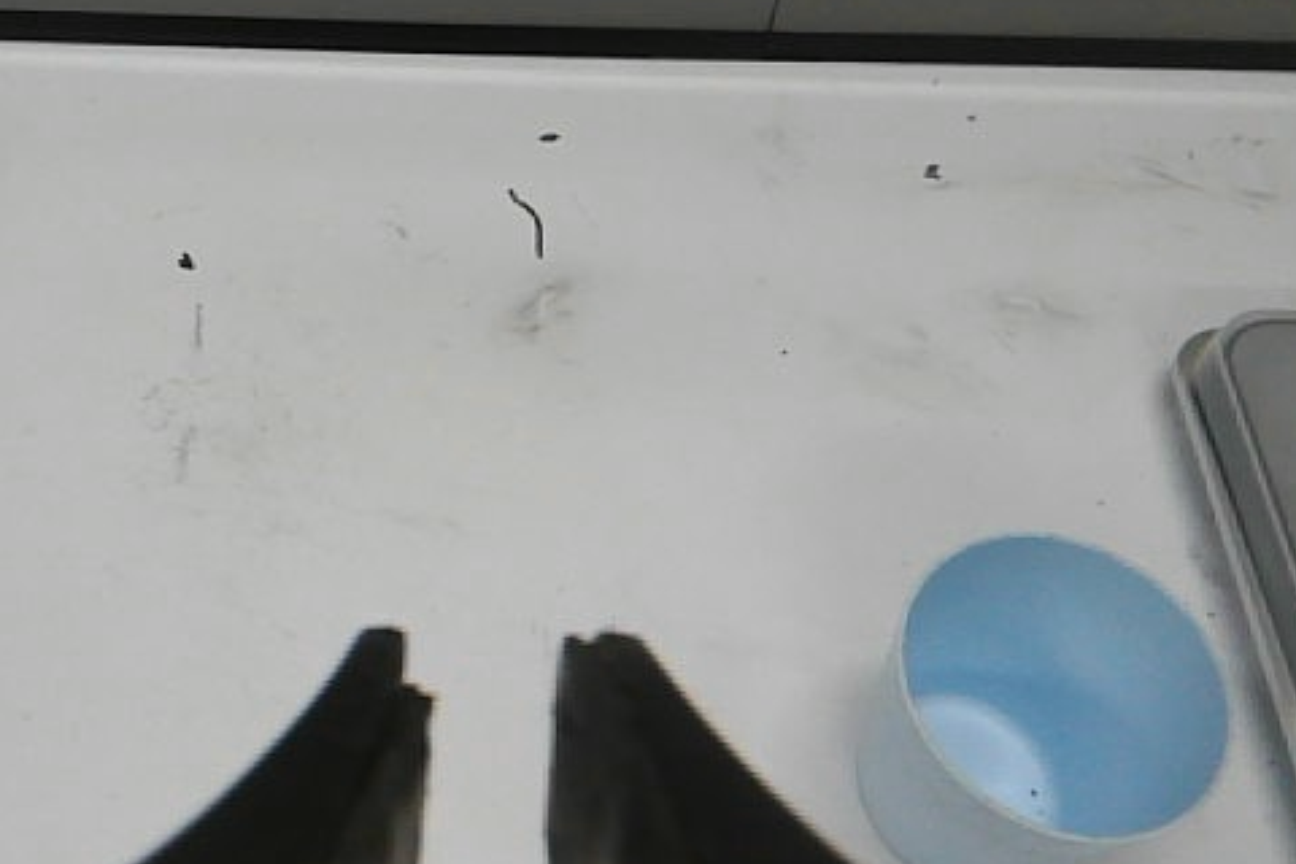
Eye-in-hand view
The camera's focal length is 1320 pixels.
Operator: What depth does the camera see the cup at? Roughly is fine.
Robot: 379 millimetres.
Operator: Please work out how wide the cup is. Roughly is fine.
Robot: 92 millimetres.
